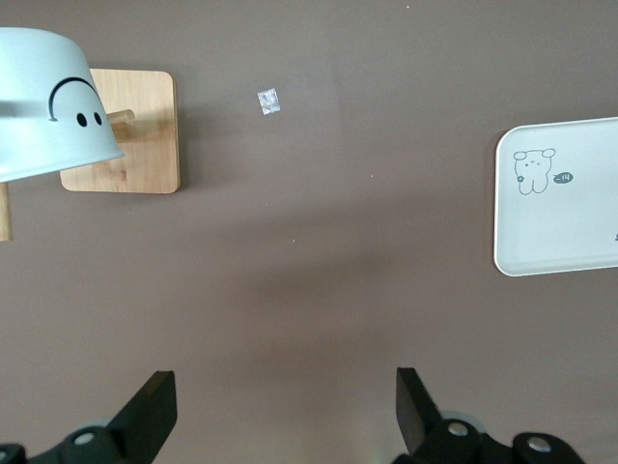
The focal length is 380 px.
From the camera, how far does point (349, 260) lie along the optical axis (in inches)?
21.99

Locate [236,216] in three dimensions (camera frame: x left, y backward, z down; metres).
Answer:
(0.109, -0.540, -0.029)

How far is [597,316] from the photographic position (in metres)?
0.588

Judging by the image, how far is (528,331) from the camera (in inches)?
23.29

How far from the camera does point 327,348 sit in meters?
0.593

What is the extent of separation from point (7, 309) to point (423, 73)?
703 millimetres

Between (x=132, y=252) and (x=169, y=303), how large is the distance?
9.3 centimetres

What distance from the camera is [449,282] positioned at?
570 mm

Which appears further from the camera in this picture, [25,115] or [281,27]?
[281,27]

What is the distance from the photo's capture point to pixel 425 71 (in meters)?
0.498

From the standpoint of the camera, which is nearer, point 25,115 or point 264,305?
point 25,115

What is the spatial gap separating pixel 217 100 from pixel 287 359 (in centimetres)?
40.0

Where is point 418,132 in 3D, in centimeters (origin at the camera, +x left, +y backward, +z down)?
(-14.7, -51.7, -14.3)

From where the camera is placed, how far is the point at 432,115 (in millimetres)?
512

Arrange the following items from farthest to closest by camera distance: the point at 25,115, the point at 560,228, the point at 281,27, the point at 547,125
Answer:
the point at 560,228 → the point at 547,125 → the point at 281,27 → the point at 25,115

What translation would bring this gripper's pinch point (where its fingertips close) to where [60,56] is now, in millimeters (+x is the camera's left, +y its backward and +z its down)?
(158, -84, -182)

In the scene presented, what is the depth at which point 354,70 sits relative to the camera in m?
0.497

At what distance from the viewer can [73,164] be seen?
252mm

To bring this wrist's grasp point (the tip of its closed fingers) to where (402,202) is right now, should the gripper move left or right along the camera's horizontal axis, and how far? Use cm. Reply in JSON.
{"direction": "right", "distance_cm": 14.0}

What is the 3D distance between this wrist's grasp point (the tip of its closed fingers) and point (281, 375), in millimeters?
470

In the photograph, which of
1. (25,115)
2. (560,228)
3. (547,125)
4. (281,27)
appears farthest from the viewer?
(560,228)

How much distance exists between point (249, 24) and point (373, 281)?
394 millimetres

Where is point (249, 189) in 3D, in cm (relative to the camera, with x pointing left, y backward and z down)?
(8.8, -53.2, -6.5)

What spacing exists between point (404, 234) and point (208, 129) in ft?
1.034

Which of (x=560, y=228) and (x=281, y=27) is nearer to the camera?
(x=281, y=27)

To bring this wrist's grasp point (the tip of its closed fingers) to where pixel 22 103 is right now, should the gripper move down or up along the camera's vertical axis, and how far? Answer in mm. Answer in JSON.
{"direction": "up", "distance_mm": 146}
